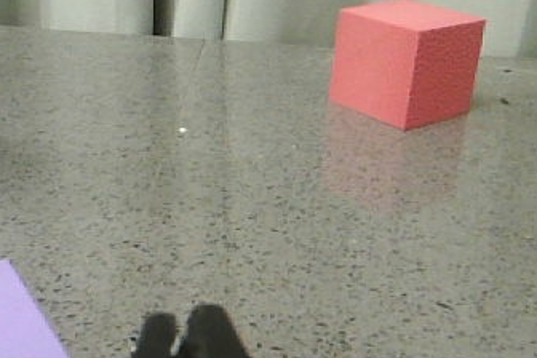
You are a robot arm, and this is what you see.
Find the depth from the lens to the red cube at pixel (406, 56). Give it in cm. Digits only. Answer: 44.7
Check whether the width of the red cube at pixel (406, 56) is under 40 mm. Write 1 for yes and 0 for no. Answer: 0
